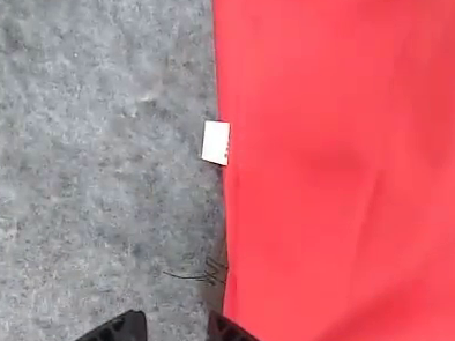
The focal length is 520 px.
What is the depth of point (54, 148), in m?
0.208
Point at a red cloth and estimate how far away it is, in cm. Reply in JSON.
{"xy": [381, 86], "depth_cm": 16.4}
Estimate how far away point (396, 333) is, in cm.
20.3
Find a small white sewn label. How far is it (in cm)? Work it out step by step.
Position in the image: (216, 132)
Endpoints: (214, 161), (217, 121)
Apparent size = sqrt((217 - 214)**2 + (161 - 121)**2) = 40 px
Real size ~ 1.4 cm
Distance = focal length * real size / apparent size = 520 * 1.4 / 40 = 18.2 cm
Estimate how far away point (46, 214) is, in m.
0.216
